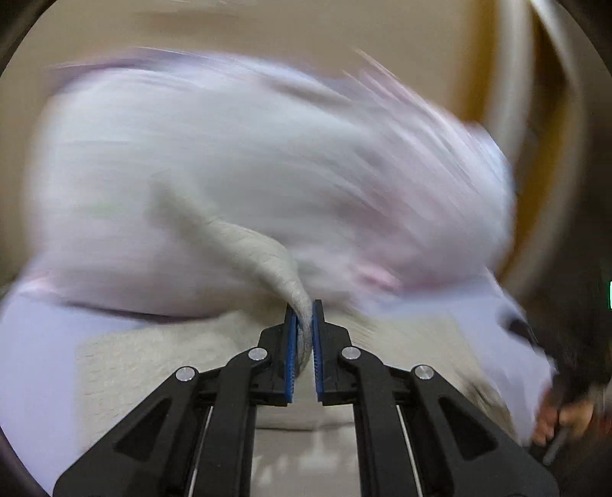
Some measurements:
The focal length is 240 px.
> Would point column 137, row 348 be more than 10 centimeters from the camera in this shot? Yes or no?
yes
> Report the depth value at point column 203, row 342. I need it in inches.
8.0
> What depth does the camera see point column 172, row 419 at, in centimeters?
4.5
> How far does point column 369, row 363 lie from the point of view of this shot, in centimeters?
7.2
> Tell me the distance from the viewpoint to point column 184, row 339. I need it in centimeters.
20.1
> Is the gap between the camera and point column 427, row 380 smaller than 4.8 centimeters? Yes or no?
no
